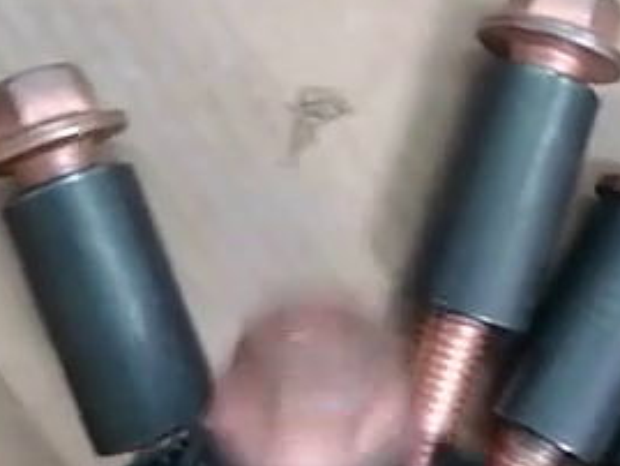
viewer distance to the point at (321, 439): 11.9 cm.
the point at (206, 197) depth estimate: 15.4 cm.
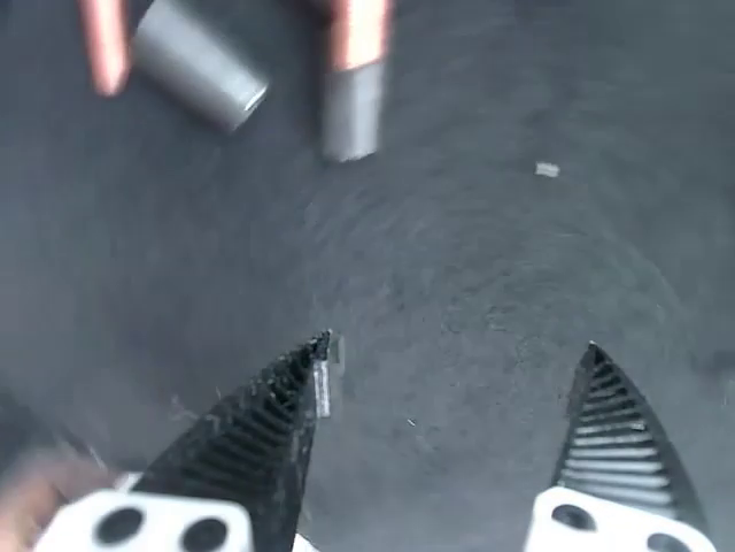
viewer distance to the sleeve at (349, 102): 16.4 cm.
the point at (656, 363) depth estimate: 21.5 cm.
